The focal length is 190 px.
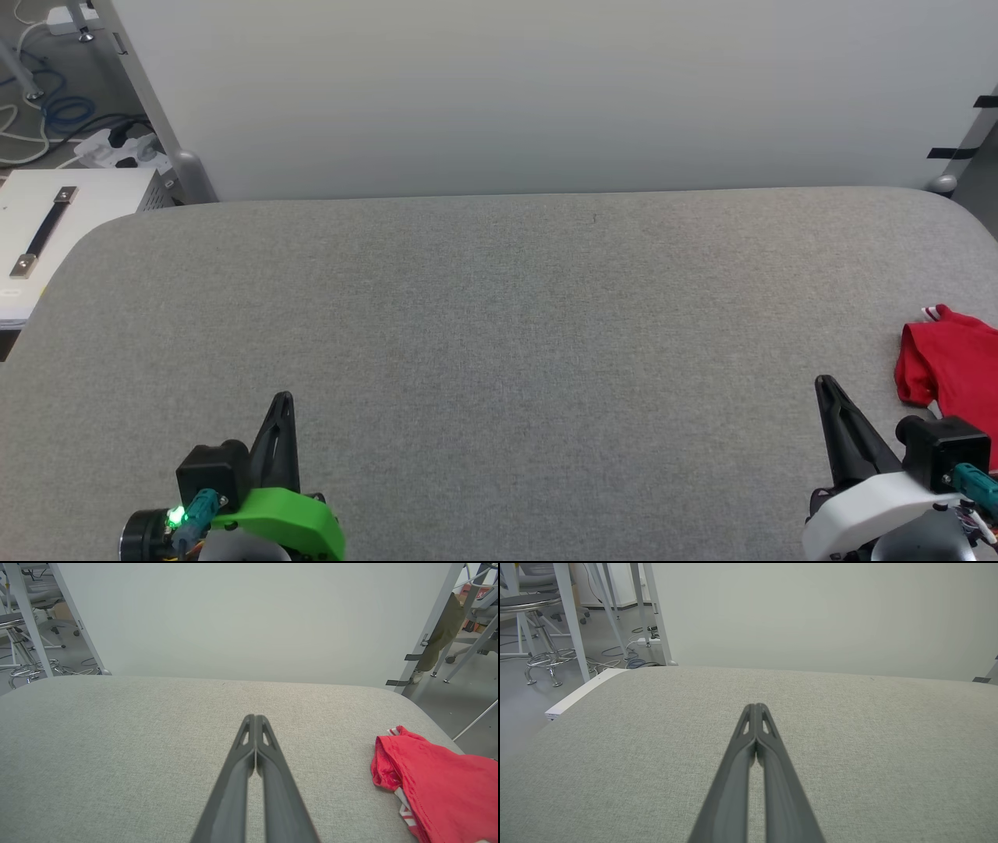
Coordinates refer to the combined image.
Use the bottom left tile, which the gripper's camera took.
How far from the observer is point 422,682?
1.305 meters

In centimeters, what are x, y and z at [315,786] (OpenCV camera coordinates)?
(8.9, 11.2, 25.0)

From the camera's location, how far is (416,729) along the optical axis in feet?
1.145

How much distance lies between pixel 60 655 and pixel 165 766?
93.67 inches

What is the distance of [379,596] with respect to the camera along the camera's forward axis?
50.1cm

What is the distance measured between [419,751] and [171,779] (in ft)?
1.151

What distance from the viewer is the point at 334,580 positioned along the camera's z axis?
50.1 centimetres

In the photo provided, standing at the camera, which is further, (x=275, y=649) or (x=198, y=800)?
(x=275, y=649)

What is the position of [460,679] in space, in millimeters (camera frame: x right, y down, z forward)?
(1549, -166, 1311)

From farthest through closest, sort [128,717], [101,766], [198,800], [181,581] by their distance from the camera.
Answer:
[181,581]
[128,717]
[101,766]
[198,800]

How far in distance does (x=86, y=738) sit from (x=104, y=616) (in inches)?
23.35

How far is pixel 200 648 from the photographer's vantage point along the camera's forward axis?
69.7 cm

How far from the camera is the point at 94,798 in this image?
0.239 meters

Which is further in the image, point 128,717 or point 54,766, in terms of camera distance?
point 128,717

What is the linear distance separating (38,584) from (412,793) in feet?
10.092

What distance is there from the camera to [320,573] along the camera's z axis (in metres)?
0.497

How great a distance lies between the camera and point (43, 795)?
24.2 centimetres
